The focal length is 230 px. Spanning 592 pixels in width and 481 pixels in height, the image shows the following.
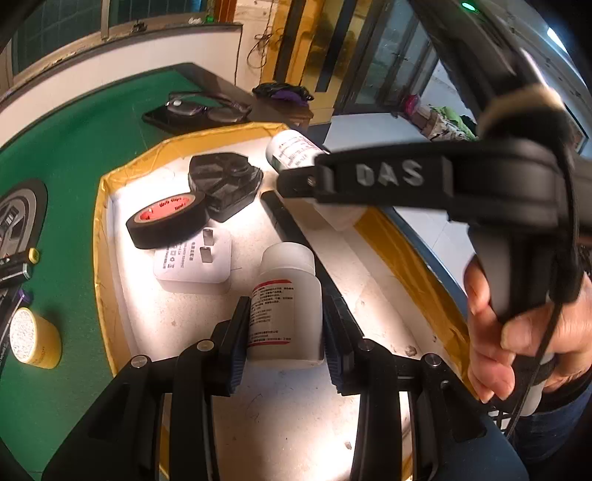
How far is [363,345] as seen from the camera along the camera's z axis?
0.250ft

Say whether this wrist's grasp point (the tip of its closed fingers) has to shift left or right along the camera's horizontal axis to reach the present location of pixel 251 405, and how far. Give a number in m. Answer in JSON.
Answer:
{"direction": "left", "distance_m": 0.020}

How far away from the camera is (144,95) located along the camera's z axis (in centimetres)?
31.3

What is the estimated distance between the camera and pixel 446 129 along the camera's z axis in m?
2.473

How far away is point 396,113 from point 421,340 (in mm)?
3880

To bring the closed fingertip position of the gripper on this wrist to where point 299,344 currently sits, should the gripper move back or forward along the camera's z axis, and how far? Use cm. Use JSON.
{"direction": "back", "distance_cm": 4.6}

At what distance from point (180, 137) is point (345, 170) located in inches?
6.64

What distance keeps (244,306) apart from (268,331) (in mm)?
20

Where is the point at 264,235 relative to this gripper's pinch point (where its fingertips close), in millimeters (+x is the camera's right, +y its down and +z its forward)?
(-16, -41, 47)

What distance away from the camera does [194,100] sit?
0.306 m

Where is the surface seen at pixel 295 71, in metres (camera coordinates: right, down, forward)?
(0.064, -1.042, 1.089)

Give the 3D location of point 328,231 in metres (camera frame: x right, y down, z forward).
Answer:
(0.037, -0.011, 0.190)

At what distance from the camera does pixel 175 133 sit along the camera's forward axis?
0.798ft

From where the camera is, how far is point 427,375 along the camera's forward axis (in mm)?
57

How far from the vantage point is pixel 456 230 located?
163.8 centimetres

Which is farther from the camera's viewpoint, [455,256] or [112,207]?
[455,256]

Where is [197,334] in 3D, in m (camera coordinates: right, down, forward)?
(-0.055, 0.057, 0.129)

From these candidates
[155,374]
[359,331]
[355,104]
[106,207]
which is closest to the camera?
[155,374]

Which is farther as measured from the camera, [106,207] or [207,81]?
[207,81]

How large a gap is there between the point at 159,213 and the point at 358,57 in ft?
8.331

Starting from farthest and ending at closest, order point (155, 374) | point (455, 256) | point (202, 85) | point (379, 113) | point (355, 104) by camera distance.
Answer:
point (379, 113) > point (355, 104) > point (455, 256) > point (202, 85) > point (155, 374)

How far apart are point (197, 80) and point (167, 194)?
0.380 m

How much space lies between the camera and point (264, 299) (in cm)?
9.8

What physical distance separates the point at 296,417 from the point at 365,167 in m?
0.138

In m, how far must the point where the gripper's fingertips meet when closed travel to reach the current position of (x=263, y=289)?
0.034

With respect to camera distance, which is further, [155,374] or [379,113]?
[379,113]

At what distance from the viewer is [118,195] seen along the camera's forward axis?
157 millimetres
